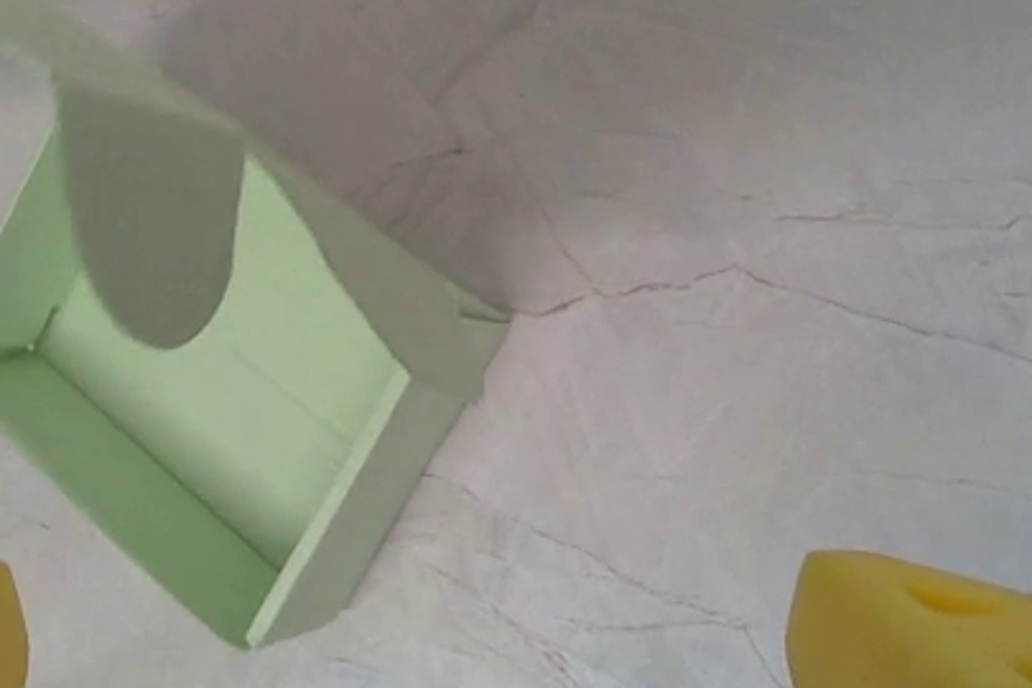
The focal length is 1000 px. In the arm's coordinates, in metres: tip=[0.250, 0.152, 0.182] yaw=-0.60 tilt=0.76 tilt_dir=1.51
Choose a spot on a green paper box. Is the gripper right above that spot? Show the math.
Green paper box: pixel (235, 373)
Where the gripper would land: (709, 479)
Offset right in the image ~ -0.142 m
Offset up in the image ~ 0.029 m
Image right, in the arm's axes = (cos(yaw), sin(yaw)) = (cos(-0.60), sin(-0.60)) = (0.825, -0.565)
Image up, in the arm's axes = (-sin(yaw), cos(yaw)) = (0.565, 0.825)
Move = offset right * image right + offset up * image up = -0.142 * (0.825, -0.565) + 0.029 * (0.565, 0.825) = (-0.101, 0.104) m
Target = tip + move = (0.250, 0.152) + (-0.101, 0.104) = (0.149, 0.256) m
Distance to move = sqrt((-0.101)**2 + 0.104**2) = 0.145 m
Lined up (within 0.02 m)? 0.145 >= 0.02, so no
